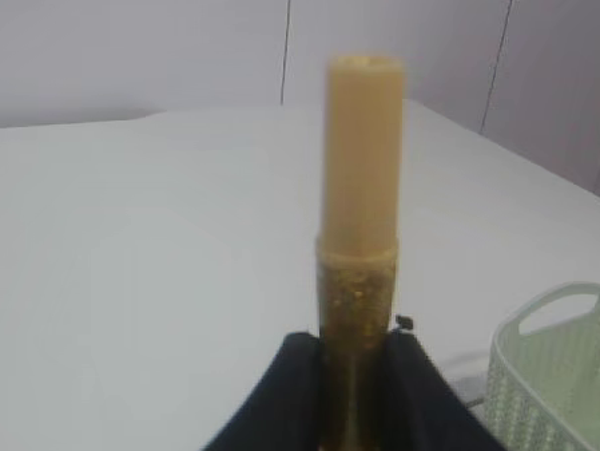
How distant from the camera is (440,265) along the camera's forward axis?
588mm

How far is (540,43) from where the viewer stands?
3.665 ft

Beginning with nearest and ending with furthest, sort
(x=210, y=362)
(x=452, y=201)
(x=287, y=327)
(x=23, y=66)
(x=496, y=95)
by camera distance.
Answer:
(x=210, y=362), (x=287, y=327), (x=452, y=201), (x=23, y=66), (x=496, y=95)

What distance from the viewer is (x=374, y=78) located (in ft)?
0.325

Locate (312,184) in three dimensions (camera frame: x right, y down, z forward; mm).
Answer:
(13, -45, 718)

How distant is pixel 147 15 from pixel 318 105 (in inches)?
10.72

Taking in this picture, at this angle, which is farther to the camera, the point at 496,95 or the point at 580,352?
the point at 496,95

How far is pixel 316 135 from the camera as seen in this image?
2.797ft

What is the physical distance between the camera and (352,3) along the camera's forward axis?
927 mm

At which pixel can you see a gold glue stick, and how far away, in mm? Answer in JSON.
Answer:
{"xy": [361, 241], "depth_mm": 107}

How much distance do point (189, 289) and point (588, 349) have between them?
29.2 cm

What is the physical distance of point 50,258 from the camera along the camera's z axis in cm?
54.5

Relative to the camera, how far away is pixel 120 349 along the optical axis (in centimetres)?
45.3

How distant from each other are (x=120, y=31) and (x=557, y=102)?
2.634 ft

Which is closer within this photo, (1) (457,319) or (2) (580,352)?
(2) (580,352)

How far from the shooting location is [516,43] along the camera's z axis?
3.591ft

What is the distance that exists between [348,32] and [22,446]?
0.731 meters

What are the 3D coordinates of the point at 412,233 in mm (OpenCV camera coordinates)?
(110, 8, 637)
